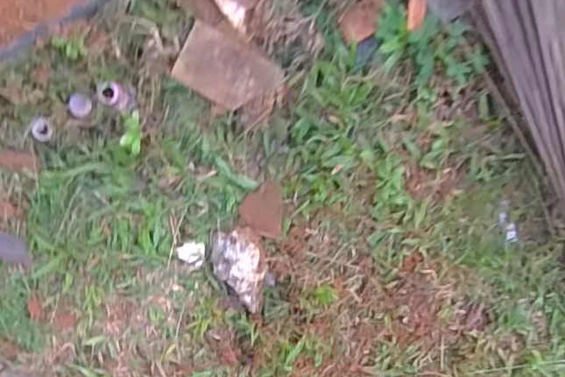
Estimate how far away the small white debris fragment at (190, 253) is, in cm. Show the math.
Opposite edges: (175, 252), (205, 252)
Physical size: about 4.6 cm
Size in pixels = 205 - 175 = 30 px
Focal length: about 500 px
Depth = focal length * physical size / size in pixels = 500 * 4.6 / 30 = 76.7 cm
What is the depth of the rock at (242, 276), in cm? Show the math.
Opposite edges: (223, 231), (254, 314)
Physical size: about 13.5 cm
Size in pixels = sqrt((254 - 223)^2 + (314 - 231)^2) = 89 px
Depth = focal length * physical size / size in pixels = 500 * 13.5 / 89 = 75.8 cm
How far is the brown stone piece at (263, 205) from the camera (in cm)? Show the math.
Opposite edges: (271, 180), (271, 237)
Physical size: about 8.6 cm
Size in pixels = 237 - 180 = 57 px
Depth = focal length * physical size / size in pixels = 500 * 8.6 / 57 = 75.4 cm
